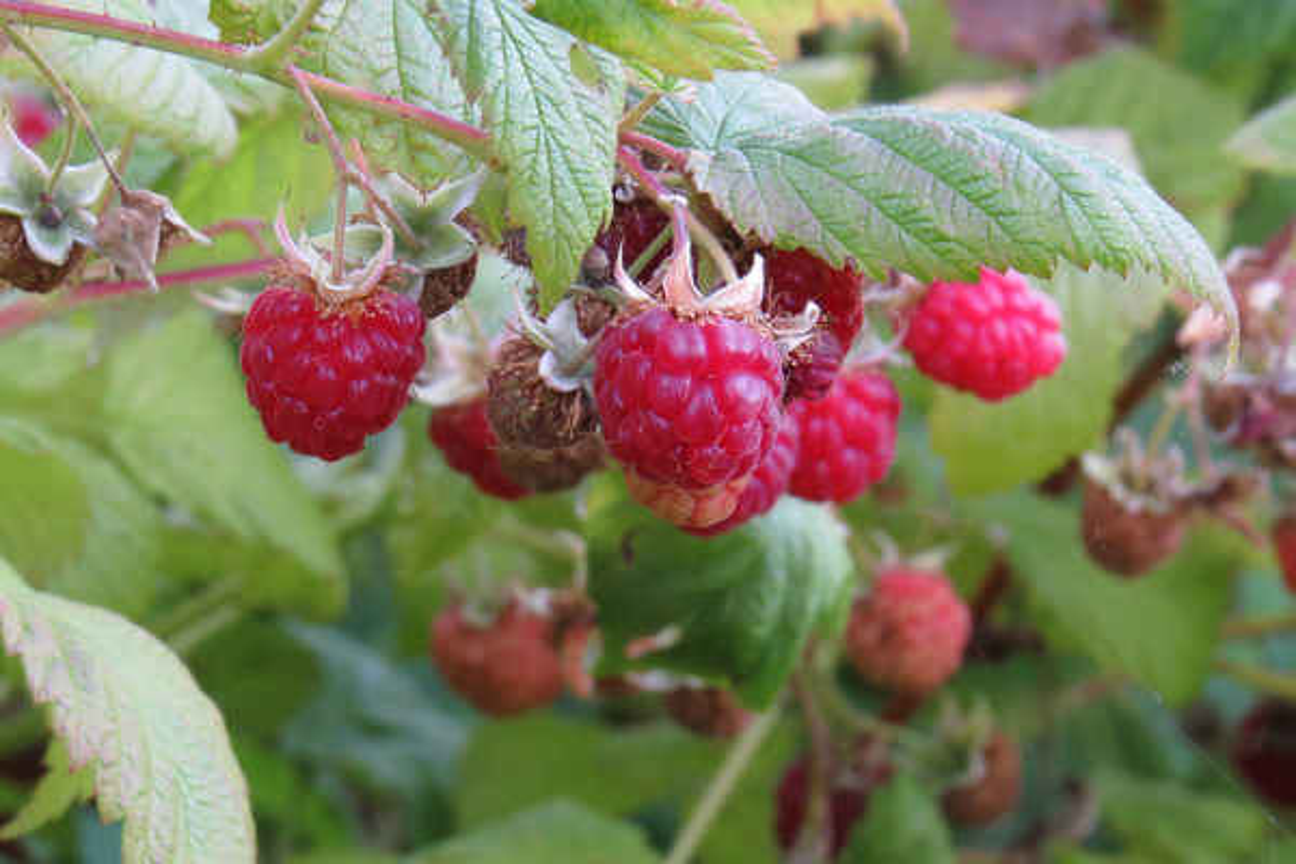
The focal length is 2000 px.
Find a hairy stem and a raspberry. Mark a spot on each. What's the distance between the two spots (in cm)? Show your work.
Hairy stem: at (338, 171), depth ~ 20.3 cm
Raspberry: at (687, 398), depth ~ 19.1 cm
Gap in the image plane ~ 4.2 cm
Depth gap = 20.3 - 19.1 = 1.2 cm
Total distance = sqrt(gap in the image plane**2 + depth gap**2) = sqrt(4.2**2 + 1.2**2) = 4.4 cm
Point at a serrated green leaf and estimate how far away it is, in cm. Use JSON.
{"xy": [953, 199], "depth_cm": 20.4}
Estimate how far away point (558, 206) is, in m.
0.19
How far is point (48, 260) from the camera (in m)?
0.21
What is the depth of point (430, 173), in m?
0.21
